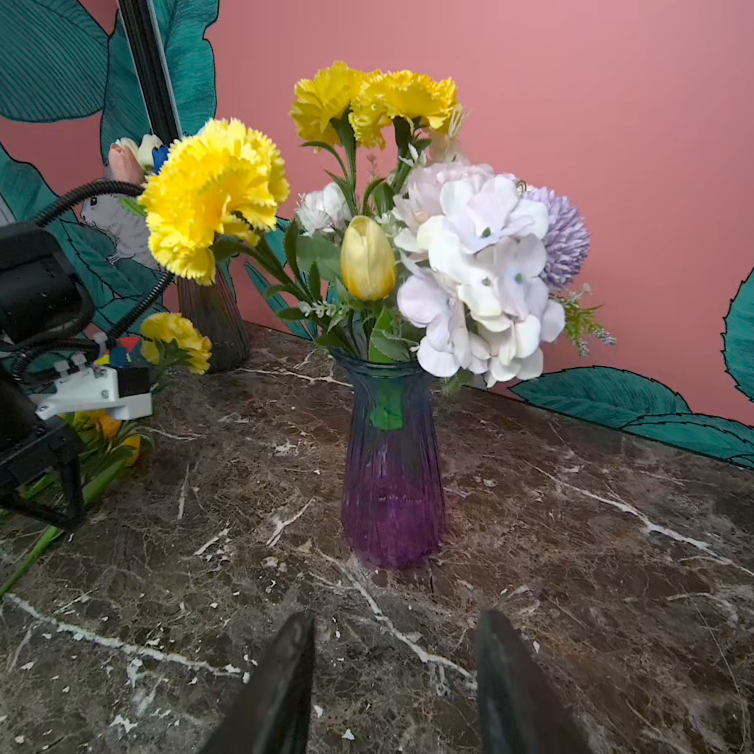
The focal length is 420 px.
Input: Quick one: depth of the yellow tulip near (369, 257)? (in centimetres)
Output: I'd estimate 23.4 centimetres.
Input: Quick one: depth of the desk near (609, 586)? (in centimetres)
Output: I'd estimate 39.9 centimetres.
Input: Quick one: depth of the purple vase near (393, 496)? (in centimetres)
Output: I'd estimate 36.9 centimetres.
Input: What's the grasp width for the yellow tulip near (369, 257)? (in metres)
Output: It measures about 0.031 metres.
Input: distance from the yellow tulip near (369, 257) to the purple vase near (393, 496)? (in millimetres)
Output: About 207 millimetres apart.
